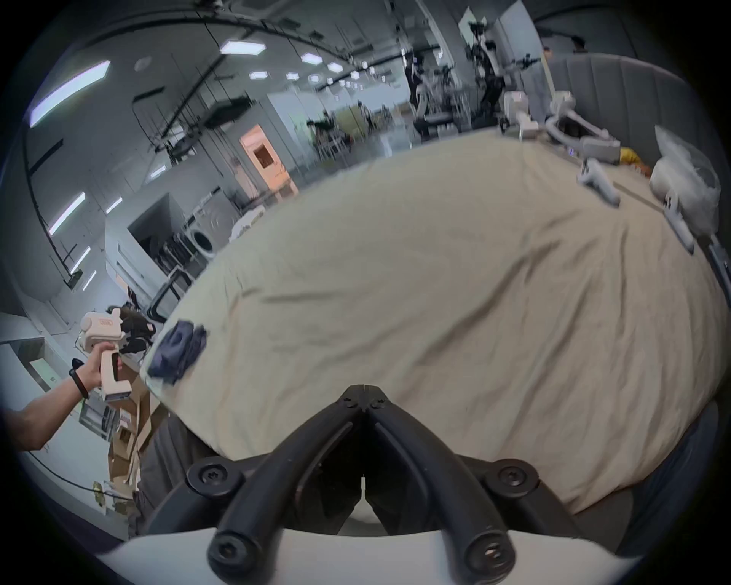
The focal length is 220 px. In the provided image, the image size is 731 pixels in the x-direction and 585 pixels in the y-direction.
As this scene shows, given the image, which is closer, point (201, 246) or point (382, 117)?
point (201, 246)

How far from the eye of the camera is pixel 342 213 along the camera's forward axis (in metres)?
0.549

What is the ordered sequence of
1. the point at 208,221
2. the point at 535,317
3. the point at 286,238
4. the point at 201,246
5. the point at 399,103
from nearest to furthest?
1. the point at 535,317
2. the point at 286,238
3. the point at 208,221
4. the point at 201,246
5. the point at 399,103

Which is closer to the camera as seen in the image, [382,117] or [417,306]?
[417,306]

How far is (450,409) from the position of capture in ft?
0.531

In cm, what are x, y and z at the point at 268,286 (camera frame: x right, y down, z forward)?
(-21.5, -1.3, 44.8)

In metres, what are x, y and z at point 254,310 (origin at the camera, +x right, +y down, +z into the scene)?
(-0.230, 0.038, 0.407)

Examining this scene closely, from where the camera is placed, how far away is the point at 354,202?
0.580 metres

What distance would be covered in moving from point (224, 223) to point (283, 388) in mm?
2811

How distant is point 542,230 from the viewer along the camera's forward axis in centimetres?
23.8

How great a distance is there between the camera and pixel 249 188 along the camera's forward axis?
20.537 ft

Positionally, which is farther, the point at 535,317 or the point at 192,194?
the point at 192,194

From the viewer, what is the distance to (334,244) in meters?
0.445

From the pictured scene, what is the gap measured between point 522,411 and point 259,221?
48.45 inches

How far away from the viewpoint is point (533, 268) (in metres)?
0.211

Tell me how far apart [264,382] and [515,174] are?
62.5 cm

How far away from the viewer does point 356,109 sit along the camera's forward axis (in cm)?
489.0

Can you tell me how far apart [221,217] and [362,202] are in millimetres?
2556

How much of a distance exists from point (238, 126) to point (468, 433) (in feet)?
28.426

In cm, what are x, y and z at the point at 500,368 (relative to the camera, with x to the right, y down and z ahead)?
(12.3, 6.9, 16.4)

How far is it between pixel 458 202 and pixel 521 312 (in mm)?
265

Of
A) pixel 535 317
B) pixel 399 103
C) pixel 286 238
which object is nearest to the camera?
pixel 535 317

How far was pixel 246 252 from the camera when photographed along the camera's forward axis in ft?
2.406
